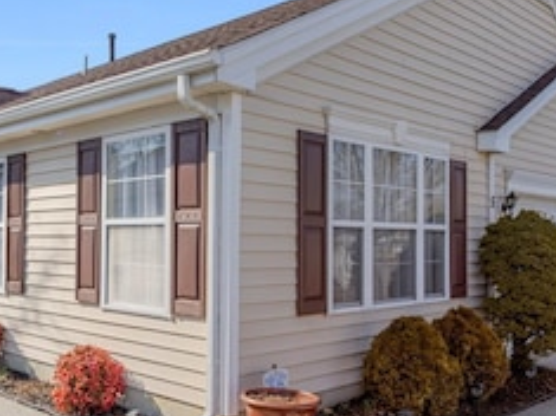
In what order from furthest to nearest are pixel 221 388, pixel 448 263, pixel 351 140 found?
pixel 448 263, pixel 351 140, pixel 221 388

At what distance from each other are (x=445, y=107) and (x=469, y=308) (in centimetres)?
237

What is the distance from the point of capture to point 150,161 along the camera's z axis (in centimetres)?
623

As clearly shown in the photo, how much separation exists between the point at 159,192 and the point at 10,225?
9.42 feet

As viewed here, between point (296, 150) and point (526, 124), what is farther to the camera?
point (526, 124)

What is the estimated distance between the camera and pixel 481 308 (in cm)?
854

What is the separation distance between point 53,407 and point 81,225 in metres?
1.92

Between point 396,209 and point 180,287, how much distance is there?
268 centimetres

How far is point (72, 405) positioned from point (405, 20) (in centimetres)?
534

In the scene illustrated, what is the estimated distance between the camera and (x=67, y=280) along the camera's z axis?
7038 millimetres

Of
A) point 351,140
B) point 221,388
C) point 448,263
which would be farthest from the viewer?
point 448,263

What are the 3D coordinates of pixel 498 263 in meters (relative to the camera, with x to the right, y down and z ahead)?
(2.57, 0.69, 8.27)

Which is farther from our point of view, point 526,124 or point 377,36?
point 526,124

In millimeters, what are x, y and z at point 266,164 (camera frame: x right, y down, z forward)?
(-131, -369, 5750)

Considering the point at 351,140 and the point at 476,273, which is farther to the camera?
the point at 476,273

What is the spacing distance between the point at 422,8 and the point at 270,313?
405cm

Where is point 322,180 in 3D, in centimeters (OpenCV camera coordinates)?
(38, -24, 625)

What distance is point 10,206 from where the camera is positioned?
7.87 meters

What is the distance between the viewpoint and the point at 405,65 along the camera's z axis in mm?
7446

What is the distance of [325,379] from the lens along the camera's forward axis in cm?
628

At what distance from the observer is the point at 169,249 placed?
19.4 ft

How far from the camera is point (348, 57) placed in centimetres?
668

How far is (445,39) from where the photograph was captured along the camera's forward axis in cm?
815
